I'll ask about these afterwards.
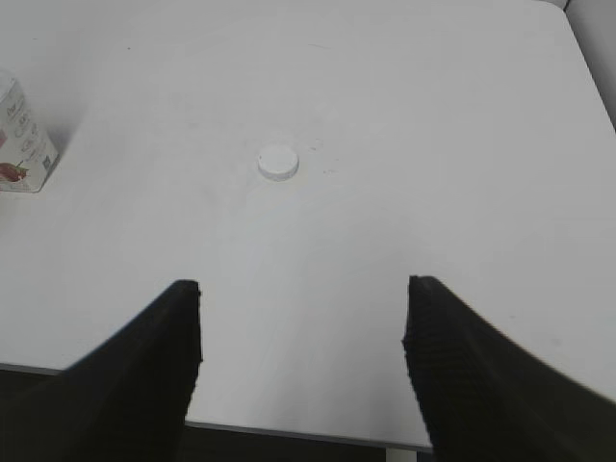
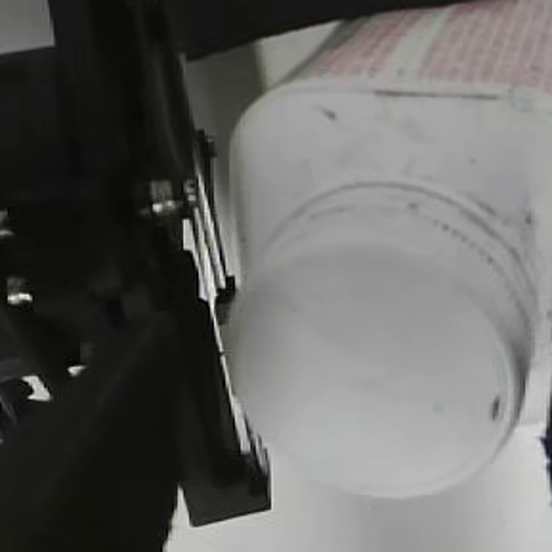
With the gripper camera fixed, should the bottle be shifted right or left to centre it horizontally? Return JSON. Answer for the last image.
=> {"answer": "left"}
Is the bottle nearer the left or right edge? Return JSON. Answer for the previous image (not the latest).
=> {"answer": "left"}
